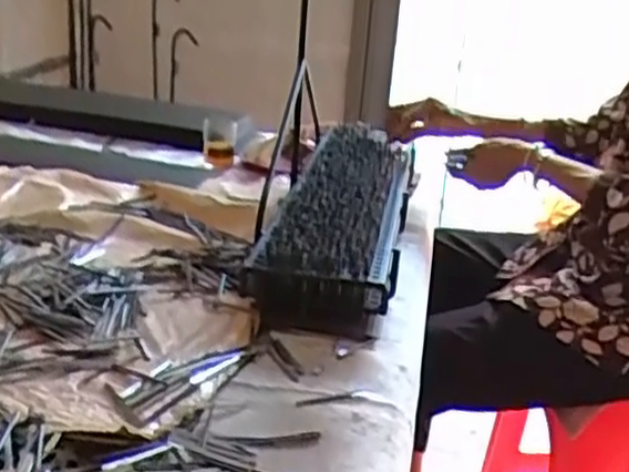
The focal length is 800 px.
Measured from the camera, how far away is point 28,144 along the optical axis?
4.594 feet

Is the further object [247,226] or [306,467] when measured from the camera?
[247,226]

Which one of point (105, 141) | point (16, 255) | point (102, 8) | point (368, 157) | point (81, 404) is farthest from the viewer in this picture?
point (102, 8)

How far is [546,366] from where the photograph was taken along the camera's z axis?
1.000m

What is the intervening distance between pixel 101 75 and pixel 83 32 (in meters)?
0.120

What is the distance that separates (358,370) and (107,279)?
1.020 ft

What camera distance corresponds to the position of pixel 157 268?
3.082 feet

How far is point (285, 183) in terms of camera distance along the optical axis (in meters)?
1.230

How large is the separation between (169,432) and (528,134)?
0.721 meters

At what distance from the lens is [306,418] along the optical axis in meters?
0.670

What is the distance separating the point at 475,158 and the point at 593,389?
370 mm

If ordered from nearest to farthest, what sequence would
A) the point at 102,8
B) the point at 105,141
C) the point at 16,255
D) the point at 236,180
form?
the point at 16,255, the point at 236,180, the point at 105,141, the point at 102,8

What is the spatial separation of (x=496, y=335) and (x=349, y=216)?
27.5 cm

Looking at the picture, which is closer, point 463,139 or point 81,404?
point 81,404

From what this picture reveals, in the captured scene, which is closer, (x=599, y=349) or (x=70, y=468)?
(x=70, y=468)

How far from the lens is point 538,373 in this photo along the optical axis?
1.008 metres

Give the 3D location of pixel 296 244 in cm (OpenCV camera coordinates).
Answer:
(-1.9, 0.9, 82.4)

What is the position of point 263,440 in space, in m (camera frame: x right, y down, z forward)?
(-0.041, 0.164, 0.642)

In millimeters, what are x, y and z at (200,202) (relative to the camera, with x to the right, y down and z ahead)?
(-157, -47, 1108)

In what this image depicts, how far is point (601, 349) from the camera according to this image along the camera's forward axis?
96.4 cm

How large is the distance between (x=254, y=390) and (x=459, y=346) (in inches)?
15.47

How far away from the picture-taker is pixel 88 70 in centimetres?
208.3

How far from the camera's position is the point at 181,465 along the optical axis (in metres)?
0.594
